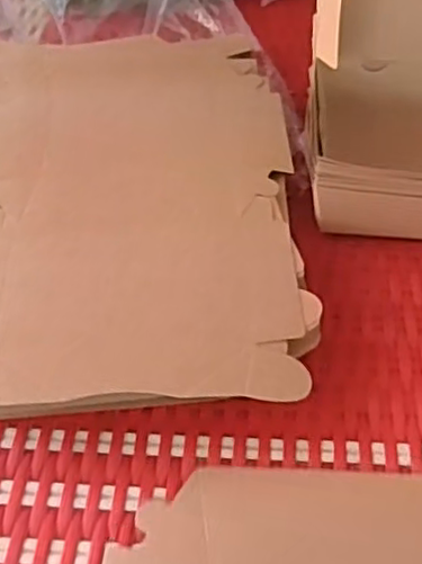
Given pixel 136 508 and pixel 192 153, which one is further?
pixel 192 153

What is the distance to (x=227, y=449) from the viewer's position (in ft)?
1.307

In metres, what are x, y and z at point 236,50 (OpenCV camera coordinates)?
(0.021, -0.191, 0.580)

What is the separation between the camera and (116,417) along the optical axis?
0.415m

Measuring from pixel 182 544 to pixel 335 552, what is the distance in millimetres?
72

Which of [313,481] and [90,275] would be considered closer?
[313,481]

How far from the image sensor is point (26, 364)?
39.4 centimetres

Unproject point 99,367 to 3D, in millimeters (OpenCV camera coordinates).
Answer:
(-59, 44, 393)

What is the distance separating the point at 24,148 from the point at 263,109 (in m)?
0.174

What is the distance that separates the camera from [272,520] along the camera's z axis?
1.208ft

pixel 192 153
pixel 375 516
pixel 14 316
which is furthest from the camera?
pixel 192 153

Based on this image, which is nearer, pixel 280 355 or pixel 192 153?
pixel 280 355

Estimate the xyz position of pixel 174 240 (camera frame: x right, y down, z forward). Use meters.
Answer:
(-0.022, -0.026, 0.447)

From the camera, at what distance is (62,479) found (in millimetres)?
390

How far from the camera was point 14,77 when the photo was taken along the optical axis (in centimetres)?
56.1

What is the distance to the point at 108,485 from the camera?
0.387 meters

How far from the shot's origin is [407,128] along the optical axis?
487 millimetres

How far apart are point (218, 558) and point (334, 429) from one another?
9.1 cm

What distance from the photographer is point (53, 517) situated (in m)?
0.378

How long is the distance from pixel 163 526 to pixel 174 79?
1.062 feet

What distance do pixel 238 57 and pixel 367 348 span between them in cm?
26.4

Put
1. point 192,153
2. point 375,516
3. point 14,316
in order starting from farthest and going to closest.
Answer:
point 192,153 > point 14,316 > point 375,516

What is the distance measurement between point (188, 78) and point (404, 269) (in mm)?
220
